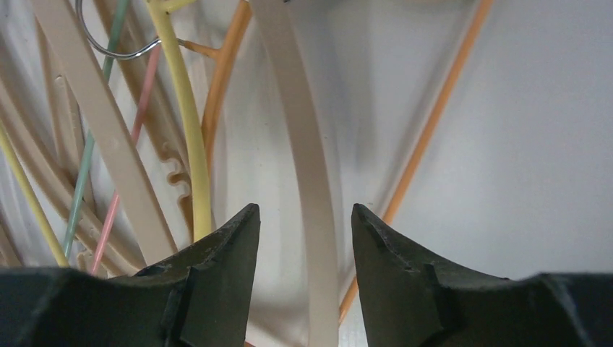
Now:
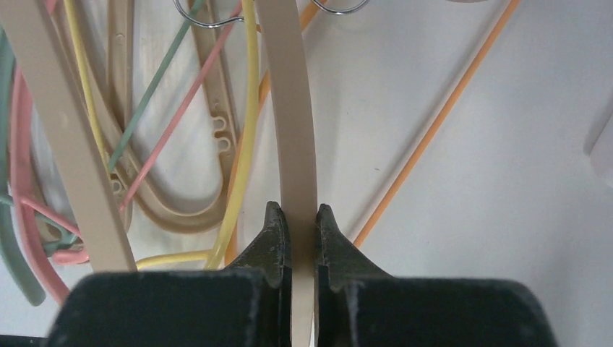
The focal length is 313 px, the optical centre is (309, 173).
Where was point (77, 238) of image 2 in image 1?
hidden
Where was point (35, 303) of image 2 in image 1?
out of view
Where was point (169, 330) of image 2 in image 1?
on the gripper
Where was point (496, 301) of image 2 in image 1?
on the gripper
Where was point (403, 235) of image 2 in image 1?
hidden
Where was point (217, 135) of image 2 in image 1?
[173, 180]
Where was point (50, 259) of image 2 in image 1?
hidden
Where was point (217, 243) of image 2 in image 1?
hidden
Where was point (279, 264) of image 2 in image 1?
on the gripper
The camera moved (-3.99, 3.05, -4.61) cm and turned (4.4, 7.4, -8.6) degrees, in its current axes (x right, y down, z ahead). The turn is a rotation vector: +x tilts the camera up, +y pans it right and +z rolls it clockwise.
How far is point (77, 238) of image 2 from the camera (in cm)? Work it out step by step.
In image 1: hidden, so can't triangulate
Depth ~ 21.8 cm
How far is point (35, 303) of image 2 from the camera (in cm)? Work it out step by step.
In image 1: out of view, so can't triangulate
Depth ~ 21.7 cm
